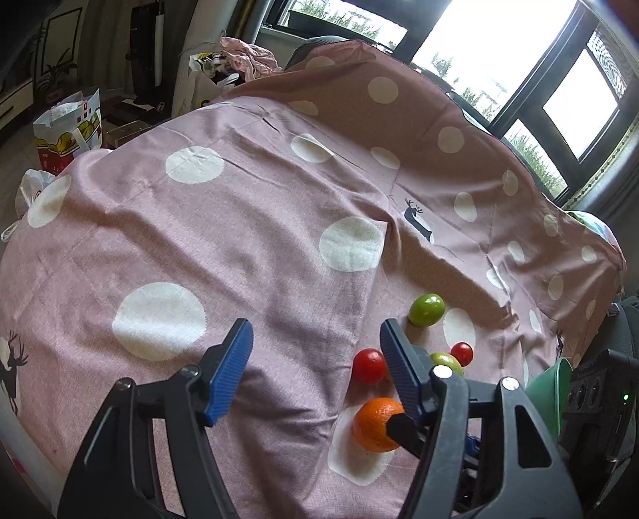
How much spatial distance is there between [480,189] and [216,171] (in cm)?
52.5

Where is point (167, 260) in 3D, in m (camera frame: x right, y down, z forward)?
(-0.119, 0.000, 0.165)

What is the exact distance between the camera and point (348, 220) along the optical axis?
9.93 inches

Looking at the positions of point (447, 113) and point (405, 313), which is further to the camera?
point (447, 113)

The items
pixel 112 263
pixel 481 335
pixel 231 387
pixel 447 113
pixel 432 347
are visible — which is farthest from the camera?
pixel 447 113

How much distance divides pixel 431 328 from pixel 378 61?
21.68 inches

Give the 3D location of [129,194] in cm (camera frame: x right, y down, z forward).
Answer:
(-17.9, -6.3, 17.3)

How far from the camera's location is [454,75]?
2.673 ft

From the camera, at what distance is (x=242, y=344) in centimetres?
10.3

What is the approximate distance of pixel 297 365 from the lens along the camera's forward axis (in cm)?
15.4

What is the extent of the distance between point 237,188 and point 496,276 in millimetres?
430

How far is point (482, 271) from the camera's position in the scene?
0.368 m

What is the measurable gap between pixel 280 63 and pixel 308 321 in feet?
2.352

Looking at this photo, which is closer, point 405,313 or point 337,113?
point 405,313

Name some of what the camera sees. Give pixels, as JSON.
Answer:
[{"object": "green bowl", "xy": [548, 384]}]

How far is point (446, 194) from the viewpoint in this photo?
43.2 cm

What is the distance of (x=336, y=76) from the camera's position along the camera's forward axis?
1.402 ft

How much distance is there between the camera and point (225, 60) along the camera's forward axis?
385 mm
